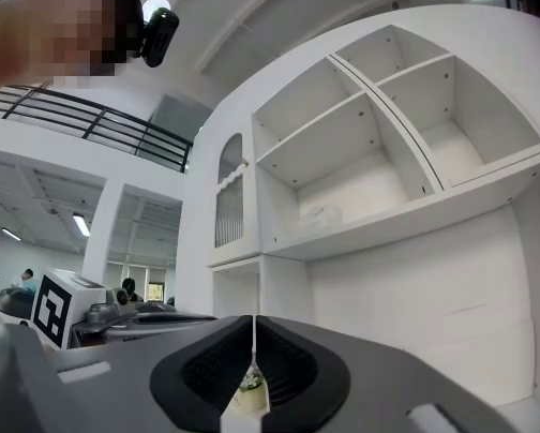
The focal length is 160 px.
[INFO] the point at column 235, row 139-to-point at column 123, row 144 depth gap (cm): 102.8
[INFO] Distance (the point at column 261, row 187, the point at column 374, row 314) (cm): 52.1
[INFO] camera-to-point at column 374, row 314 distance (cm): 38.1
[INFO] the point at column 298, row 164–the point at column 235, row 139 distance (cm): 33.6
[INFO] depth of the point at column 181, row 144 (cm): 249.8
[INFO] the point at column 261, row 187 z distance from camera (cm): 52.6
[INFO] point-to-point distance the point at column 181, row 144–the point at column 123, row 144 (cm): 96.5
